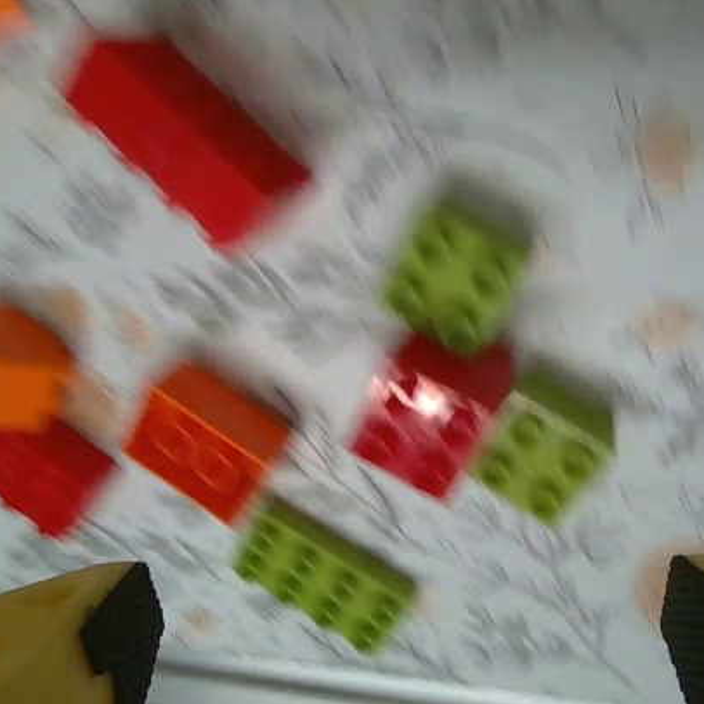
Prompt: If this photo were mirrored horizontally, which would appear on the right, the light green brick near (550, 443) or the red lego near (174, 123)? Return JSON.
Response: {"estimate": "the red lego"}

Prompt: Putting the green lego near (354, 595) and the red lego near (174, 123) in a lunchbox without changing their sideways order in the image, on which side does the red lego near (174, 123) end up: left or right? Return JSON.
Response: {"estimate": "left"}

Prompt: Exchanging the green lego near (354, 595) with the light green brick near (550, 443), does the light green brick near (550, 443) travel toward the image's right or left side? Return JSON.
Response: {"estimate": "left"}

